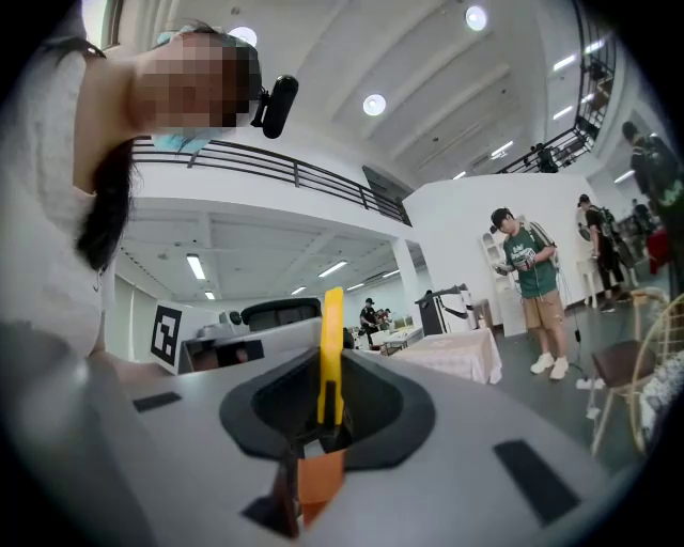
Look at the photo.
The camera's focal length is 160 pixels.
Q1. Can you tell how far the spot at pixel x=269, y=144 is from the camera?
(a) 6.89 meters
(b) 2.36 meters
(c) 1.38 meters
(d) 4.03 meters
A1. (b) 2.36 meters

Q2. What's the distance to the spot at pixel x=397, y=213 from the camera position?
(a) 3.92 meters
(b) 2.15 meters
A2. (a) 3.92 meters

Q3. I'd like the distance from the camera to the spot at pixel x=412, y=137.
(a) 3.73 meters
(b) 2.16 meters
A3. (a) 3.73 meters

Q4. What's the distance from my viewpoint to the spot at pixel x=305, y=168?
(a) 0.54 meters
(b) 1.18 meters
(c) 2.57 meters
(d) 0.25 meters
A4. (c) 2.57 meters

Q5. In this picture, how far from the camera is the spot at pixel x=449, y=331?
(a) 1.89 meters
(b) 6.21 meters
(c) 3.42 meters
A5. (a) 1.89 meters

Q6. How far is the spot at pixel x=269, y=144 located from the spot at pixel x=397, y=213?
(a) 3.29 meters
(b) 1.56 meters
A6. (a) 3.29 meters

